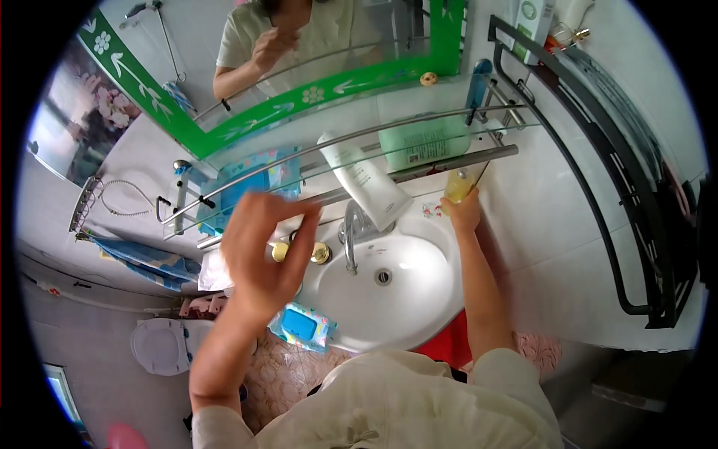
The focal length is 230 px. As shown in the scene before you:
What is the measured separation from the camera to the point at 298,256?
16.8cm

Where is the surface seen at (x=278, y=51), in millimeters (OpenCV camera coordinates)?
(-158, -328, 299)

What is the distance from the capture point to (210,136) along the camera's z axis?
0.26 meters

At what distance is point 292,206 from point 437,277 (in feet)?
1.83

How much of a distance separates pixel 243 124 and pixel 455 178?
0.45 meters

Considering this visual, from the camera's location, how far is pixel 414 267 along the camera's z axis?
2.182ft

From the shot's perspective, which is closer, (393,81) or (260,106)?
(260,106)

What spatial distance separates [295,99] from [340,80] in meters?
0.07

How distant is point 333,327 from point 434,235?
388 millimetres

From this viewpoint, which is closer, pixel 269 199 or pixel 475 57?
pixel 269 199

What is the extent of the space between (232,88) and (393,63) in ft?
1.22

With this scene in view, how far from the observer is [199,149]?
0.907 feet

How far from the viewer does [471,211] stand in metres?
0.50

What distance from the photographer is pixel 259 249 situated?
0.460 ft

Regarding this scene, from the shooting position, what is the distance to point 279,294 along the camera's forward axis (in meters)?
0.17

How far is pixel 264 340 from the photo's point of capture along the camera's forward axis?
1.38 meters

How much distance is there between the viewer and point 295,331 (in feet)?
1.91

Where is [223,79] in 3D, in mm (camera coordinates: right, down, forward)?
(-352, -376, 391)

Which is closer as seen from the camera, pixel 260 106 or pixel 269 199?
pixel 269 199

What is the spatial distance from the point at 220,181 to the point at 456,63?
0.42 m

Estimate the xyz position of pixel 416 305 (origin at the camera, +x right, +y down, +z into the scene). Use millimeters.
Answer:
(148, 213, 628)
